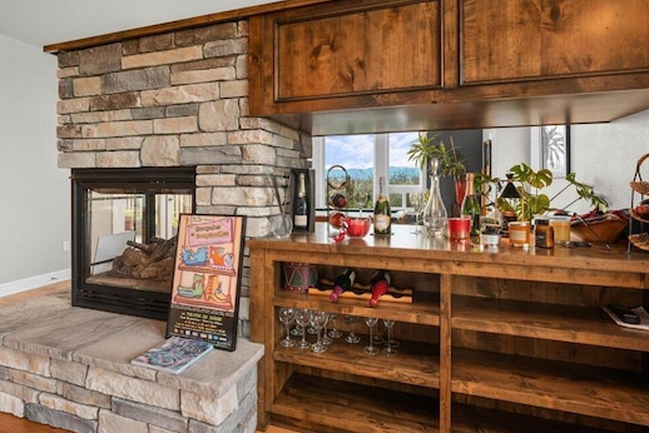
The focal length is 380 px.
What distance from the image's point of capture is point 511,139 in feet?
14.1

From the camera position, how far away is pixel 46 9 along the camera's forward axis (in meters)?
2.06

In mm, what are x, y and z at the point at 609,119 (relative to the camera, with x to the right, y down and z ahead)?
(1575, -538, 2051)

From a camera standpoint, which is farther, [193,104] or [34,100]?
[34,100]

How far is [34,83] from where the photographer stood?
13.2 ft

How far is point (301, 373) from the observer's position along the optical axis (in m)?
2.19

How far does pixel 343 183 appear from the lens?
233 centimetres

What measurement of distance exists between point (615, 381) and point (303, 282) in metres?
1.42

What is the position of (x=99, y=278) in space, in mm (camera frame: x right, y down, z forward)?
(-1399, 382, 2383)

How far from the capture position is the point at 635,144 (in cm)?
185

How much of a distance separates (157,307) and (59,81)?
154 cm

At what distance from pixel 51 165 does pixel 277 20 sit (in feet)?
12.5

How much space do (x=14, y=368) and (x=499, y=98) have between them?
8.59 feet

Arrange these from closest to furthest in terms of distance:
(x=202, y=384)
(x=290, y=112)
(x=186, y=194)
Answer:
(x=202, y=384), (x=290, y=112), (x=186, y=194)

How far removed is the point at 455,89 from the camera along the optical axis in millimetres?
1562

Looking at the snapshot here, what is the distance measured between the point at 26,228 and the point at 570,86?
4956mm

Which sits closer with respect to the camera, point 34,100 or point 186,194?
point 186,194

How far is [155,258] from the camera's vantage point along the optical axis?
7.67 ft

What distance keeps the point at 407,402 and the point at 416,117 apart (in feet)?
4.76

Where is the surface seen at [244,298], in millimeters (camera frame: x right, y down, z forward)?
(-404, 415, 1951)

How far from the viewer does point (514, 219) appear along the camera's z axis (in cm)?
194

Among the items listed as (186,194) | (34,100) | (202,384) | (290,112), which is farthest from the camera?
(34,100)

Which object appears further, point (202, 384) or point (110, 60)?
point (110, 60)
